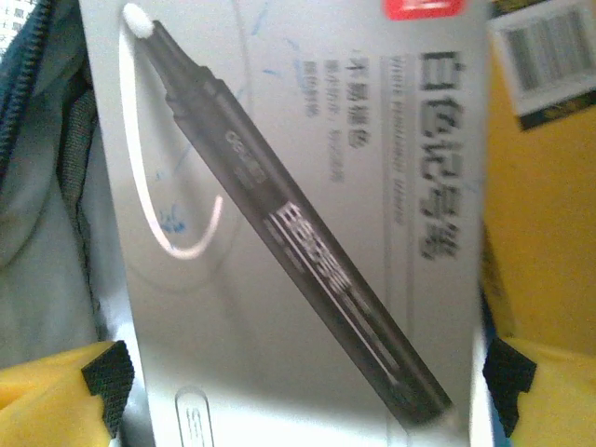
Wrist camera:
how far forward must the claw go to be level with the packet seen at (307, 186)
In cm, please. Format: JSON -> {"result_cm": 0.7}
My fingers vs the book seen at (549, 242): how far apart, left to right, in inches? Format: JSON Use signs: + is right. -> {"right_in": 2.9}
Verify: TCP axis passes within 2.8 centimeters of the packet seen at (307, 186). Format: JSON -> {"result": false}
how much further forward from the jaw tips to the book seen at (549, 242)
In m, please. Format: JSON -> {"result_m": 0.027}
